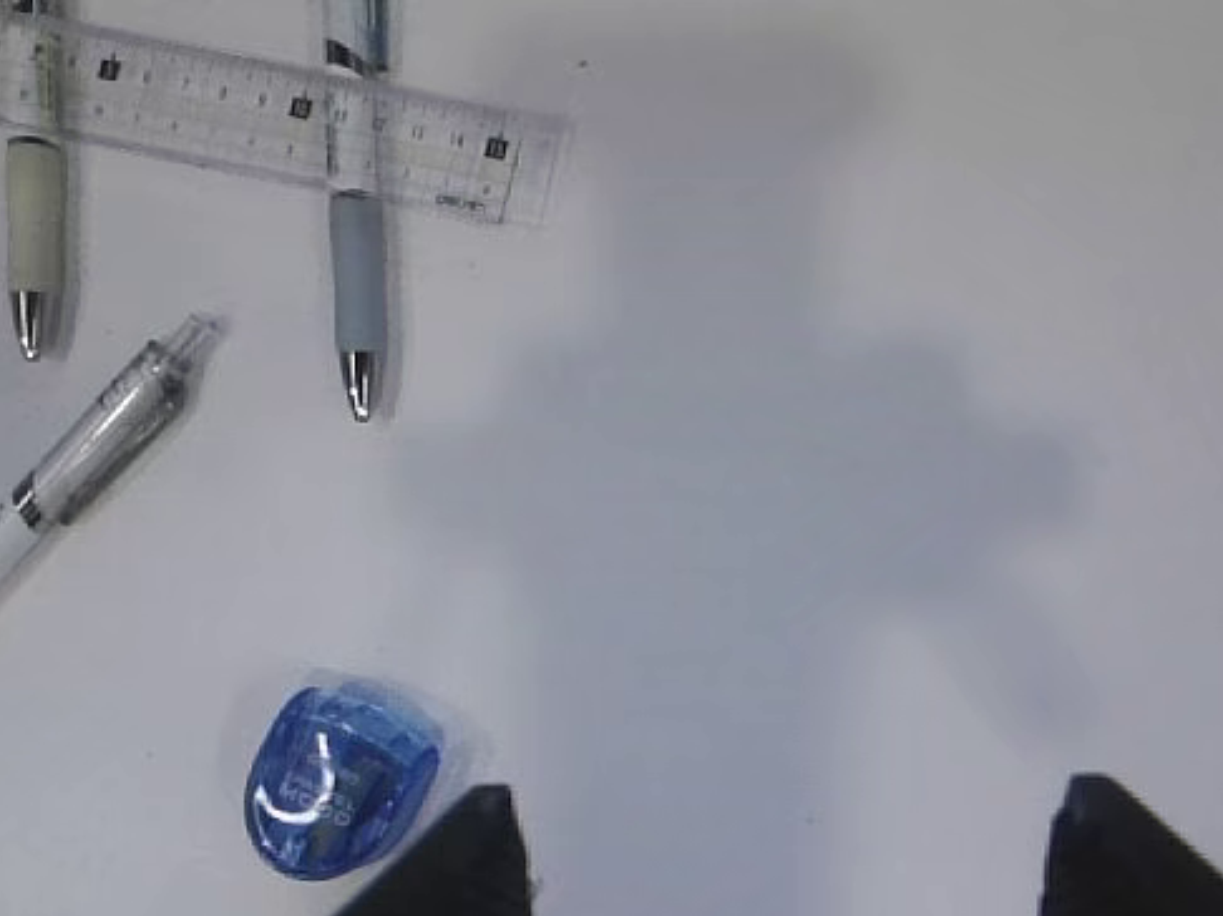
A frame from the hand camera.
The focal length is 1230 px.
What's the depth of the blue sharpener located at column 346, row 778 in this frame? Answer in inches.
11.1 in

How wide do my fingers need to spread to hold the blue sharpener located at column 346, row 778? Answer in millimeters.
39 mm

